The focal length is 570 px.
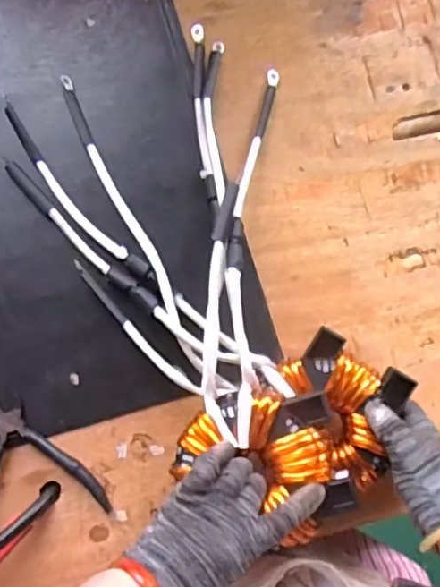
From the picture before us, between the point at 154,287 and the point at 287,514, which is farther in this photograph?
the point at 154,287

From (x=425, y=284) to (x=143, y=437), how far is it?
32.8 cm

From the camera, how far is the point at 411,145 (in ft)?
2.01

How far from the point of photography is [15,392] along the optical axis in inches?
21.63

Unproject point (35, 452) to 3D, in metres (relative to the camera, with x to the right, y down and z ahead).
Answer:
(-0.178, 0.153, 0.545)

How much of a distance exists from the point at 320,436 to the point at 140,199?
0.949 feet

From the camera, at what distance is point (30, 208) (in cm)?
57.0

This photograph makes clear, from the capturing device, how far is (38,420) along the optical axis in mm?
546

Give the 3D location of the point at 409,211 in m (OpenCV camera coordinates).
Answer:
(0.198, -0.085, 0.607)

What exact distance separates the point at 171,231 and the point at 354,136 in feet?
0.71

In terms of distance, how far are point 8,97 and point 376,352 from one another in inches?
17.61

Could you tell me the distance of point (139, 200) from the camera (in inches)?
22.82

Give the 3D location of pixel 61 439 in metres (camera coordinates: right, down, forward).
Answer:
(-0.154, 0.142, 0.550)

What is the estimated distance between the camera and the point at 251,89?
604mm

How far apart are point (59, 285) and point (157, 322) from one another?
108 mm

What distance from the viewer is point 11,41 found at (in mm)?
586

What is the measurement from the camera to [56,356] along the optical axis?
56.0cm

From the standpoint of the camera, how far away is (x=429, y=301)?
595 millimetres

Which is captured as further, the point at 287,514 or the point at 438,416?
the point at 438,416

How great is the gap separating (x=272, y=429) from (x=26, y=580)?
287mm
